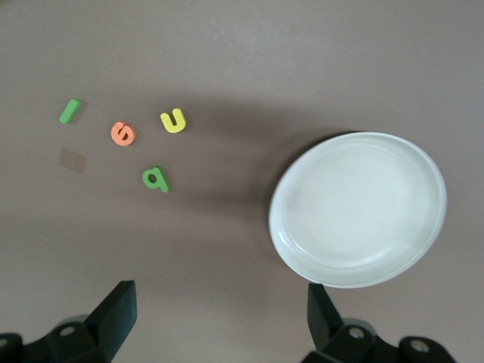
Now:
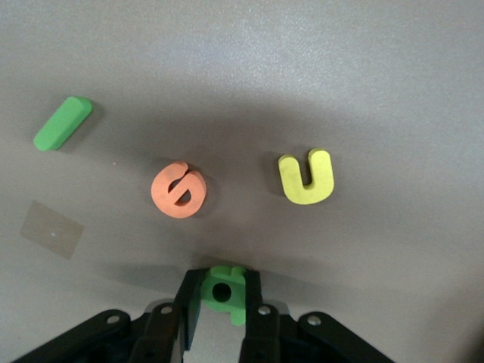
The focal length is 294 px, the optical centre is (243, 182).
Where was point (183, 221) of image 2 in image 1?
[127, 147]
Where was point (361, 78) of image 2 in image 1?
[187, 76]
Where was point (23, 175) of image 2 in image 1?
[56, 136]
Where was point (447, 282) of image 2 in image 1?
[250, 162]
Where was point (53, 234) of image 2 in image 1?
[73, 162]
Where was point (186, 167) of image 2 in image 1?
[124, 123]
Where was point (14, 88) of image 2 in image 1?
[48, 99]
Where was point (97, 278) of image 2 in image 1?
[95, 181]
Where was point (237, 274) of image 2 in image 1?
[154, 168]
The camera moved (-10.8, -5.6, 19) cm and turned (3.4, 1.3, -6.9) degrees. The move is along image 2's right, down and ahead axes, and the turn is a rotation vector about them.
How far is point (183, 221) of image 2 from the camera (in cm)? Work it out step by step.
In image 1: (127, 147)
Lens distortion: small
Without the rotation = (127, 147) rotated by (-3.4, -1.3, 6.9) degrees = (124, 150)
Disparity in y = 150 - 221 = -71 px
Pixels from centre = 150 - 182 = -32 px
Depth = (focal length * move down - pixels from centre * move ahead) / disparity = (294 * (-5.6) - (-32) * 19) / (-71) = (-1646.4 - (-608)) / (-71) = -1038.4 / (-71) = 14.6 cm
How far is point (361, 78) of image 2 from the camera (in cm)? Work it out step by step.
In image 1: (187, 76)
Lens distortion: small
Without the rotation = (187, 76) rotated by (-3.4, -1.3, 6.9) degrees = (193, 89)
Disparity in x = 193 - 361 = -168 px
Pixels from centre = 193 - 243 = -50 px
Depth = (focal length * move right - pixels from centre * move ahead) / disparity = (294 * (-10.8) - (-50) * 19) / (-168) = (-3175.2 - (-950)) / (-168) = -2225.2 / (-168) = 13.2 cm
